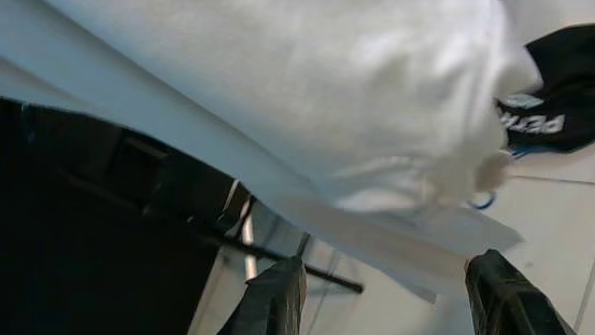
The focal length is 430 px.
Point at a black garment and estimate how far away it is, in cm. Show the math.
Location: (565, 114)
Edge pixels: (556, 150), (562, 29)
Span in pixels = √((562 − 556)² + (150 − 29)²) = 121 px
Real span ≈ 23.2 cm
Depth = focal length × real span ÷ span in pixels = 430 × 23.2 ÷ 121 = 82.4 cm
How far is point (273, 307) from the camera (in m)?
0.079
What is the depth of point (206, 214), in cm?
81.4
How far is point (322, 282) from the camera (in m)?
1.044
